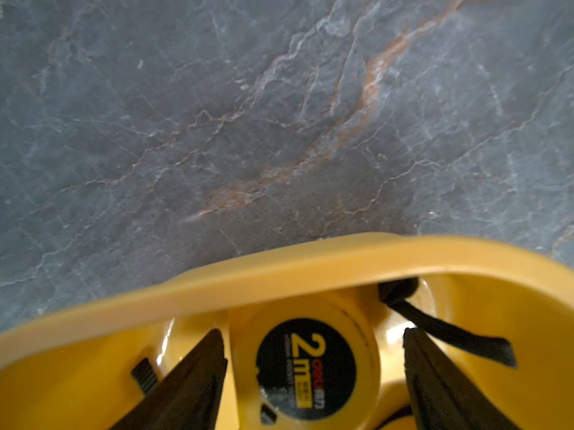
### Please give distance of the spot at pixel <394, 205> from the spot at pixel <410, 410>. Use cm. Format: JSON
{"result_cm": 8.7}

### Please give distance of the spot at pixel <205, 153> from the spot at pixel <404, 146>. Use cm. Format: JSON
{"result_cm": 8.6}

### Please give distance of the spot at pixel <117, 73> from the spot at pixel <408, 222>. Use cm. Format: JSON
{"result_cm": 13.8}

### Give the depth of the spot at pixel <205, 153> relative to the camera. Use cm. Format: JSON
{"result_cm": 10.8}

### Is the spot at pixel <408, 222> in excess of 4.3cm from the lens? Format: JSON
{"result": true}

### How far is the spot at pixel <410, 410> from where the picture was taken? Use cm. Format: JSON
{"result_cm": 10.5}

